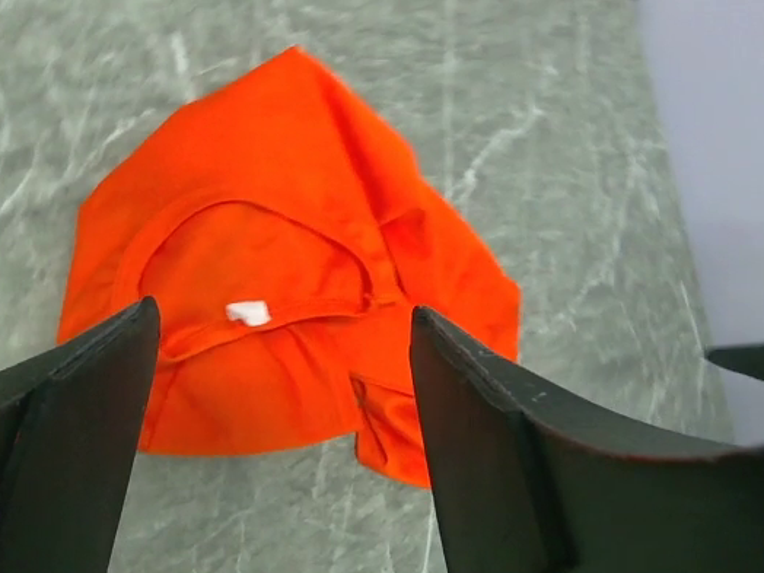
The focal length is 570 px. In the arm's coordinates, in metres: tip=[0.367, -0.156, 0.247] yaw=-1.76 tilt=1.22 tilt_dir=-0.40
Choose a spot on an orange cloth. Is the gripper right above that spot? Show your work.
Orange cloth: at (276, 194)
Going straight down, the gripper lands at: (105, 368)
Error right in the picture ≈ 0.085 m
Error up in the picture ≈ 0.112 m
Picture right, in the arm's axes = (cos(yaw), sin(yaw)) = (cos(-1.76), sin(-1.76)) = (-0.188, -0.982)
Picture up, in the arm's axes = (-sin(yaw), cos(yaw)) = (0.982, -0.188)
Move = error right × picture right + error up × picture up = 0.085 × (-0.188, -0.982) + 0.112 × (0.982, -0.188) = (0.094, -0.105) m
New position = tip + move = (0.367, -0.156) + (0.094, -0.105) = (0.461, -0.261) m
Distance to move = √(0.094² + (-0.105)²) = 0.141 m
Lined up (within 0.02 m)? 0.141 ≥ 0.02, so no
